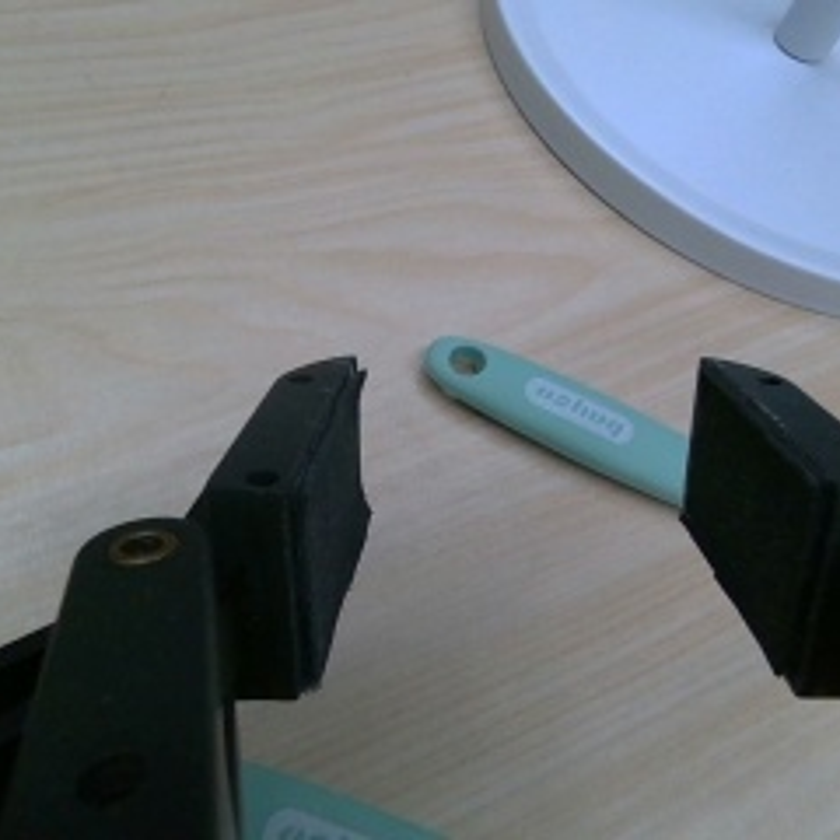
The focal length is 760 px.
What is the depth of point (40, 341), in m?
0.149
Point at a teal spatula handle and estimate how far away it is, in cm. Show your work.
Location: (523, 393)
Opposite edges: (546, 443), (575, 383)
Apparent size = sqrt((575 - 546)^2 + (443 - 383)^2) = 67 px
True size ≈ 1.4 cm
Distance = focal length * true size / apparent size = 760 * 1.4 / 67 = 15.9 cm
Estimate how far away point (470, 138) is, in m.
0.205
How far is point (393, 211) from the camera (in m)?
0.186
